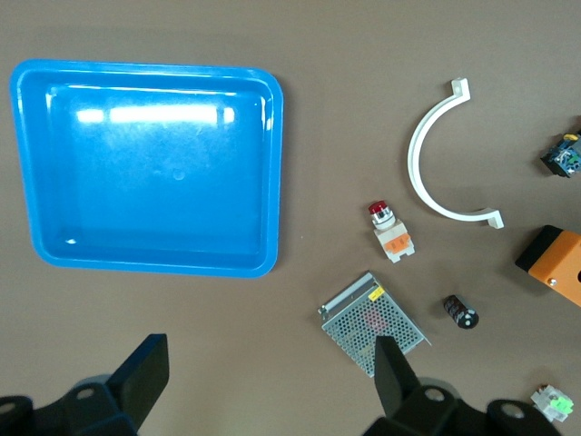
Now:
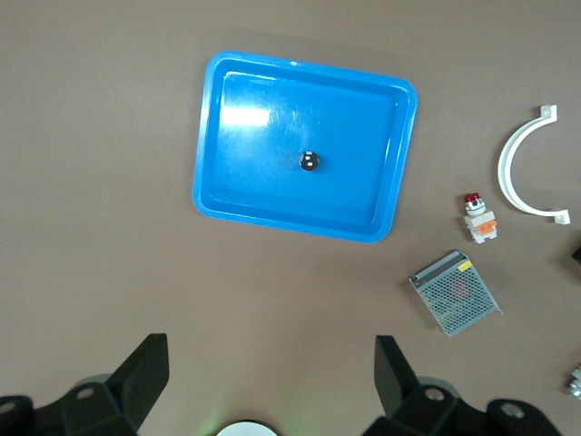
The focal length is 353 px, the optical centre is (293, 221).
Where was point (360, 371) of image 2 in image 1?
[280, 419]
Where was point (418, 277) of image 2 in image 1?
[327, 308]
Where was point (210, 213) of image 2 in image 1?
[58, 262]
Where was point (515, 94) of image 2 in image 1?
[416, 69]
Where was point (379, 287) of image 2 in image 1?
[284, 323]
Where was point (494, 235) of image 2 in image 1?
[411, 251]
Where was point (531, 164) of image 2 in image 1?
[450, 156]
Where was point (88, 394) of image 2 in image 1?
on the gripper
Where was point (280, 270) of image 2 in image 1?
[162, 315]
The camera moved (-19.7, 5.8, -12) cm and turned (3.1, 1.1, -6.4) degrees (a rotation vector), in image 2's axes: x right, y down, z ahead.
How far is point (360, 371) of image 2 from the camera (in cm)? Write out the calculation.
Same point in image 1: (280, 419)
Lens distortion: small
With the camera's turn undone = (280, 419) rotated by (-3.1, -1.1, 6.4) degrees = (249, 442)
Shift in x = 249 - 360 = -111 px
Pixels from centre = 249 - 293 = -44 px
Depth = (focal length × move right - pixels from centre × move ahead) / shift = (353 × (-19.7) - (-44) × (-12)) / (-111) = (-6954.1 - 528) / (-111) = -7482.1 / (-111) = 67.4 cm
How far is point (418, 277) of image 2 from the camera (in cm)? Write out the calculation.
Same point in image 1: (327, 308)
Lens distortion: small
With the camera's turn undone = (327, 308) rotated by (-3.1, -1.1, 6.4) degrees = (310, 331)
Shift in x = 310 - 418 = -108 px
Pixels from centre = 310 - 293 = 17 px
Depth = (focal length × move right - pixels from centre × move ahead) / shift = (353 × (-19.7) - 17 × (-12)) / (-108) = (-6954.1 - (-204)) / (-108) = -6750.1 / (-108) = 62.5 cm
